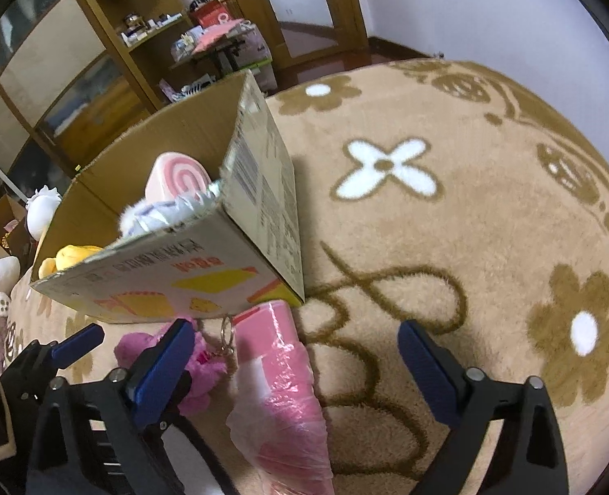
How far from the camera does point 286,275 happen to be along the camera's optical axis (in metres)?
0.136

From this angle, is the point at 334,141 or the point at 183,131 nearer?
the point at 183,131

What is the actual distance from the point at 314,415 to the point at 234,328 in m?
0.077

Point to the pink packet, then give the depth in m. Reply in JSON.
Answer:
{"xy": [285, 407], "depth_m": 0.117}

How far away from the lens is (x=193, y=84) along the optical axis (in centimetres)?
105.0

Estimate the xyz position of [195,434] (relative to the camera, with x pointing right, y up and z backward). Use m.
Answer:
(-0.081, -0.143, -0.139)

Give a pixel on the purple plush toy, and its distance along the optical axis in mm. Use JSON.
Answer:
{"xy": [200, 371], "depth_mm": 134}

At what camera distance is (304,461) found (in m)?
0.099

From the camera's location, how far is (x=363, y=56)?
4.752ft

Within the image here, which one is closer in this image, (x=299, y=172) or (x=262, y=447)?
(x=262, y=447)

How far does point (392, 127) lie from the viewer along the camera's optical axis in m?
0.226

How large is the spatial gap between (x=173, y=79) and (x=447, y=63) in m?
1.379

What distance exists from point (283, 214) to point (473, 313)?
0.138m

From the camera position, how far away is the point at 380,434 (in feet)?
0.372

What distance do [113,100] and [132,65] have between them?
254 mm

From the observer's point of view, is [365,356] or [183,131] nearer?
[365,356]

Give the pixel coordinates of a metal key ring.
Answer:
(227, 332)

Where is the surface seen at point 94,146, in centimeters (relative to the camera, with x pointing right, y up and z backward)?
(-121.5, 59.4, -99.1)

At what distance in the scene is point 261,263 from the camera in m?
0.112

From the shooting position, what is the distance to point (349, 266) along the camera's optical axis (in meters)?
0.170
